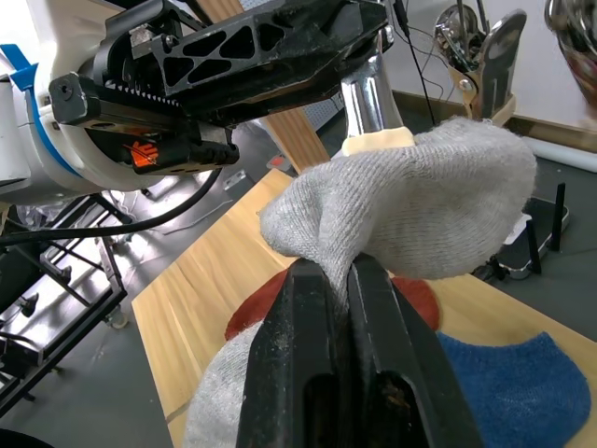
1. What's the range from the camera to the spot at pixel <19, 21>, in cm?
around 13.4 cm
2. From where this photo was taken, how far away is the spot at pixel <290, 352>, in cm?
around 6.1 cm
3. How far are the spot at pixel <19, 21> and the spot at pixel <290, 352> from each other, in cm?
around 15.9 cm
